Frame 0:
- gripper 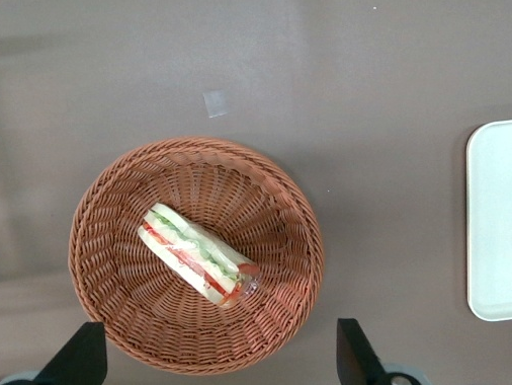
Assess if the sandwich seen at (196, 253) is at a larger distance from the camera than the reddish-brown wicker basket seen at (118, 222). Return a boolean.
false
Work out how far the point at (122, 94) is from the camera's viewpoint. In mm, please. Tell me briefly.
The depth is 470 mm.
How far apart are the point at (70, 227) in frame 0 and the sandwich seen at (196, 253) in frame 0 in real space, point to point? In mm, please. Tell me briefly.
The distance is about 205 mm.
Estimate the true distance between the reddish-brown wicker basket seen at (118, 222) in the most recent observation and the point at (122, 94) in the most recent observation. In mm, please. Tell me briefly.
That's roughly 157 mm.
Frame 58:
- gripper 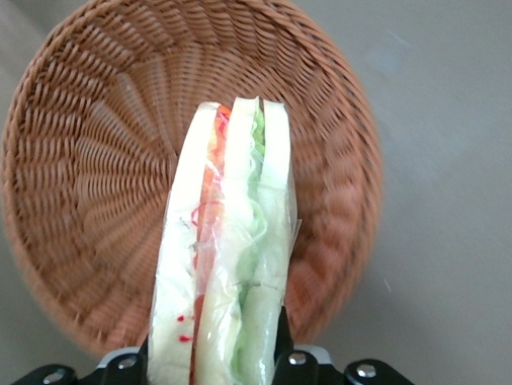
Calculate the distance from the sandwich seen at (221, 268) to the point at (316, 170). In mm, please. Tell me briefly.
It's about 169 mm.
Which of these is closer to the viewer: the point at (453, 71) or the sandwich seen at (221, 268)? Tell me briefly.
The sandwich seen at (221, 268).
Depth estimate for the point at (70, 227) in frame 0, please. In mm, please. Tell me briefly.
It's 504 mm away.
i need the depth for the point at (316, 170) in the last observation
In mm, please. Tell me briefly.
About 294 mm.
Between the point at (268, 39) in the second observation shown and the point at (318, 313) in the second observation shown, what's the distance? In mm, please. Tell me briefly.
I get 191 mm.
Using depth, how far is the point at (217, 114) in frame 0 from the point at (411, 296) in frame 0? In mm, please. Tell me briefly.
roughly 352 mm
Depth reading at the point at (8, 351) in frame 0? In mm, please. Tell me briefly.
Around 542 mm.
